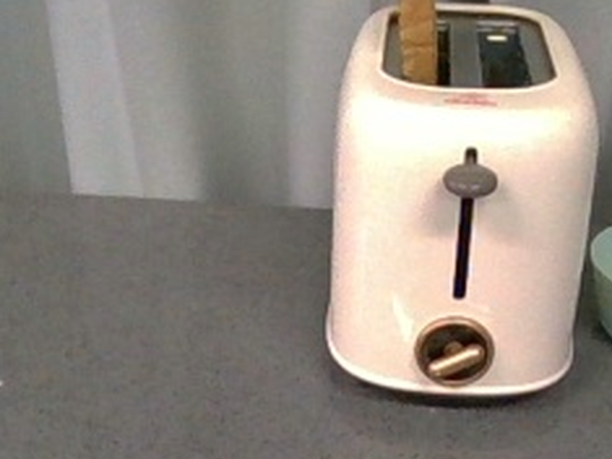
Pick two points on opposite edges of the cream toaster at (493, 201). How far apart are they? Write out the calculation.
True size ≈ 12.4 cm
Endpoints: (333, 193), (588, 207)
Size in pixels = √((588 − 333)² + (207 − 193)²) = 255 px
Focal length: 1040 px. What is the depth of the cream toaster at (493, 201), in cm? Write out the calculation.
Distance from the camera = focal length × true size ÷ size in pixels = 1040 × 12.4 ÷ 255 = 50.6 cm
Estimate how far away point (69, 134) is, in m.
0.779
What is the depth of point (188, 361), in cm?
60.1
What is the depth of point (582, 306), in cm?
65.3
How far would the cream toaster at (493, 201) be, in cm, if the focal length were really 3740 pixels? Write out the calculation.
Distance from the camera = focal length × true size ÷ size in pixels = 3740 × 12.4 ÷ 255 = 181.9 cm
